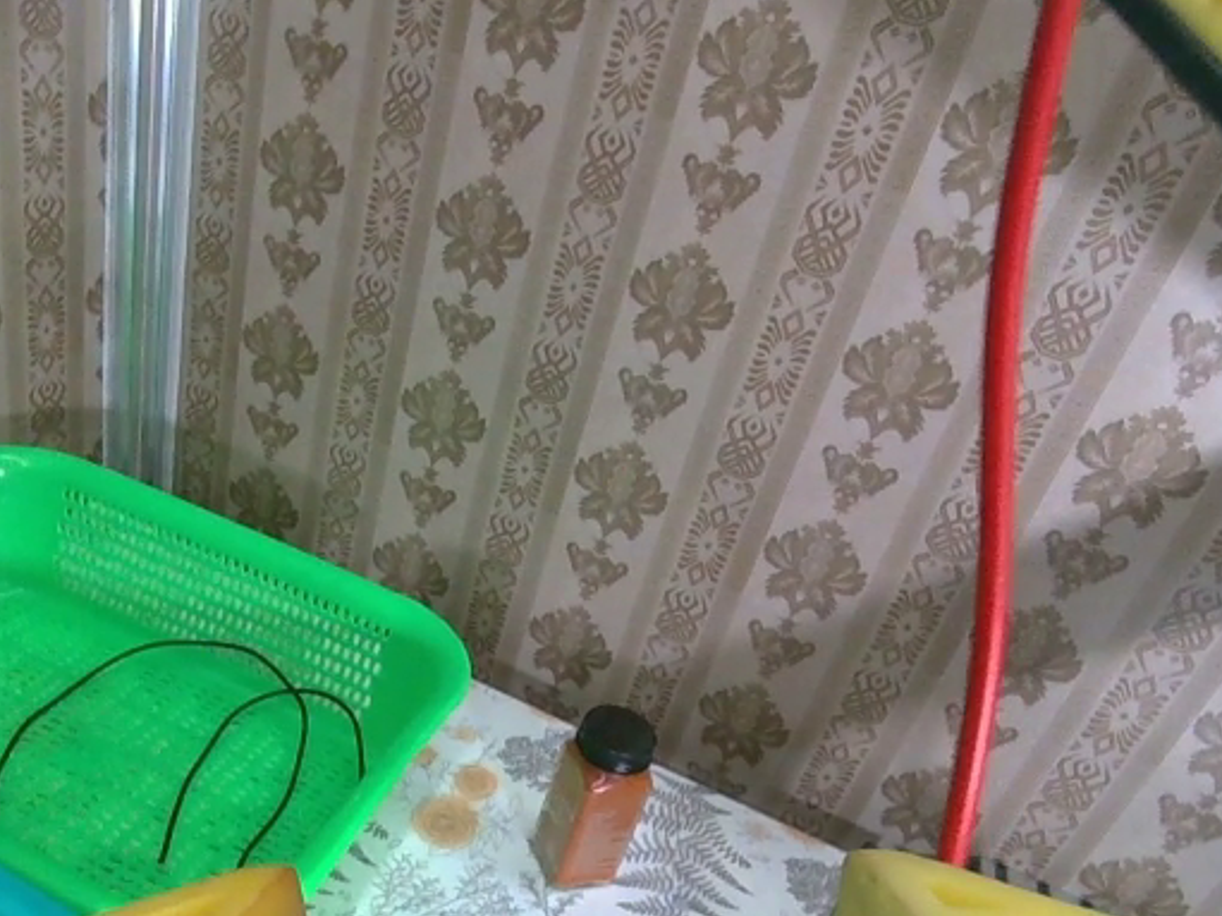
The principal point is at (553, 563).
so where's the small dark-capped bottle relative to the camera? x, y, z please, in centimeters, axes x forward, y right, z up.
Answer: (49.7, 2.6, -12.0)
